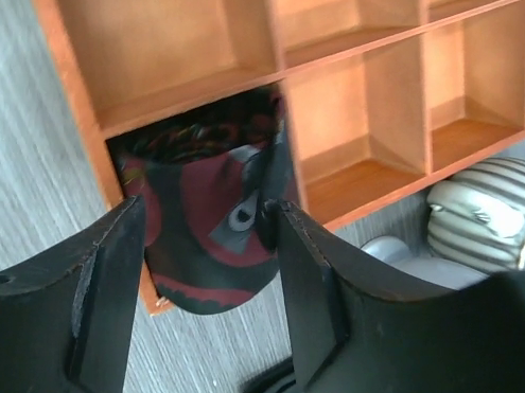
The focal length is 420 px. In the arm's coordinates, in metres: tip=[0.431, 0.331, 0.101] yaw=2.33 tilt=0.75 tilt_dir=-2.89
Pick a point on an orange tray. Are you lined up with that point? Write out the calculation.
Orange tray: pixel (57, 66)
Where the gripper would land, going straight down: (204, 205)
Gap right in the image ≈ -0.046 m
Gap up in the image ≈ 0.050 m
Image right, in the arm's axes = (cos(yaw), sin(yaw)) = (cos(2.33), sin(2.33)) = (-0.688, 0.725)
Image up, in the arm's axes = (-sin(yaw), cos(yaw)) = (-0.725, -0.688)
Move = gap right * image right + gap up * image up = -0.046 * (-0.688, 0.725) + 0.050 * (-0.725, -0.688) = (-0.005, -0.068) m
Goal = tip + move = (0.431, 0.331) + (-0.005, -0.068) = (0.426, 0.263) m
Distance to move = sqrt((-0.005)^2 + (-0.068)^2) = 0.068 m
Lined up (within 0.02 m)? 0.068 >= 0.02, so no
